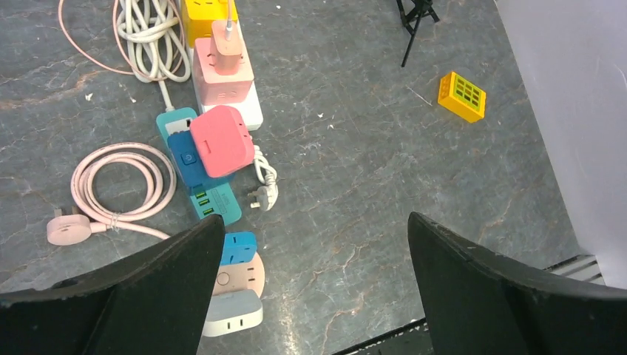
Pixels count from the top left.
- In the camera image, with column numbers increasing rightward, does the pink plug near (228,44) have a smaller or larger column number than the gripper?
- Smaller.
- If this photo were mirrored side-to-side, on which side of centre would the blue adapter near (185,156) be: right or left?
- Right.
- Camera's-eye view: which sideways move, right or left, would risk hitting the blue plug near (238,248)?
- Left.
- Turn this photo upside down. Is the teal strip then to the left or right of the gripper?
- Right.
